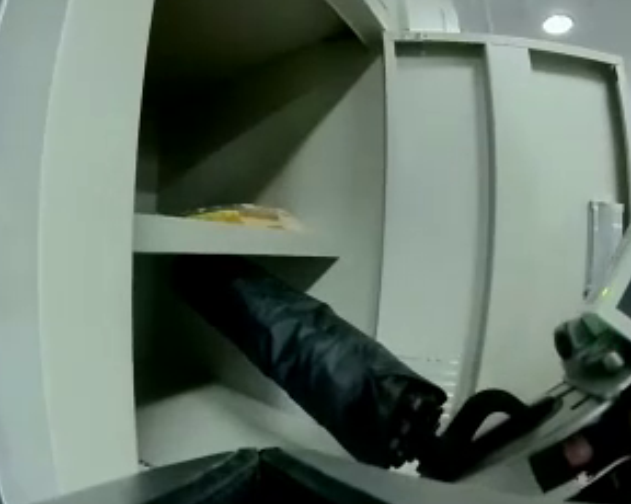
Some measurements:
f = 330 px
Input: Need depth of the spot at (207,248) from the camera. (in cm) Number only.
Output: 19.4
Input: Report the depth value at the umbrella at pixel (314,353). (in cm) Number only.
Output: 19.8
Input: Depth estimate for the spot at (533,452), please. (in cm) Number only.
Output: 11.9
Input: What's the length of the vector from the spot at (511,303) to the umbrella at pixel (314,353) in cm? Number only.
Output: 20.6
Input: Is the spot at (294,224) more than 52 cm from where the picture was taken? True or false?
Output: false
